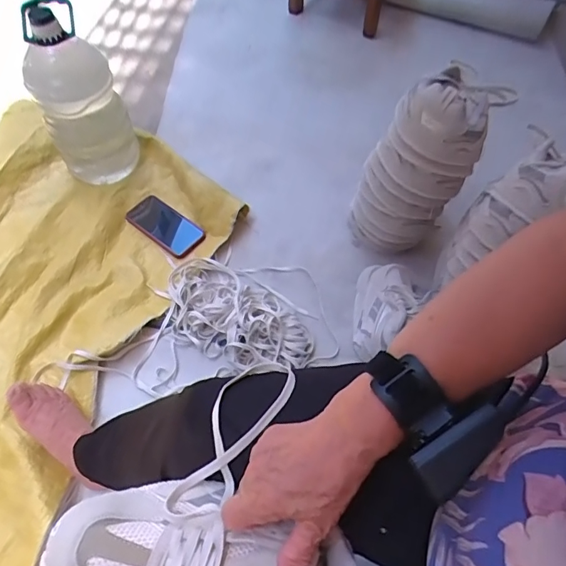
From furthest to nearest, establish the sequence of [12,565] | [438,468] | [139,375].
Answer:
[139,375], [12,565], [438,468]

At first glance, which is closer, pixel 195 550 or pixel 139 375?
pixel 195 550

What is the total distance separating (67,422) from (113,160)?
2.044 ft

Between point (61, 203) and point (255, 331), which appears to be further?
point (61, 203)

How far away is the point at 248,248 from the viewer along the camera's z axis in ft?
3.436

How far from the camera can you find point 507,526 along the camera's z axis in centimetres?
27.1

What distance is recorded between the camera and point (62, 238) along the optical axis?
95.9 centimetres

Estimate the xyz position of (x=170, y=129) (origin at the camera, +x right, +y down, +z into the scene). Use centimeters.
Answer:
(-30.0, -41.0, 122.8)

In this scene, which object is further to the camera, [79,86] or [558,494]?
[79,86]

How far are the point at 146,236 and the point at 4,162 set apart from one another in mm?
380

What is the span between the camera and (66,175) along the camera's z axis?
3.539 feet

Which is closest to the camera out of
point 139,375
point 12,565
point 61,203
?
point 12,565

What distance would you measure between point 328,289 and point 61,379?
506mm

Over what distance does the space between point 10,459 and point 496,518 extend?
713 millimetres

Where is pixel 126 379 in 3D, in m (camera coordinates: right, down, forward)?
(-0.271, 0.167, 0.798)

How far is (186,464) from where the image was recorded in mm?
417

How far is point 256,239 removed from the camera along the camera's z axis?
1029 mm

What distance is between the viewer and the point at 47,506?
25.81 inches

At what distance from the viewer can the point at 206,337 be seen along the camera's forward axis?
0.844 meters

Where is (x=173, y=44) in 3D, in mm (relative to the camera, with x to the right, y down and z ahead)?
(-332, -719, 1390)

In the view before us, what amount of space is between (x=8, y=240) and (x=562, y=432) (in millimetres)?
1036

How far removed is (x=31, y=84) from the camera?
0.863 metres

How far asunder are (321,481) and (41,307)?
0.722m
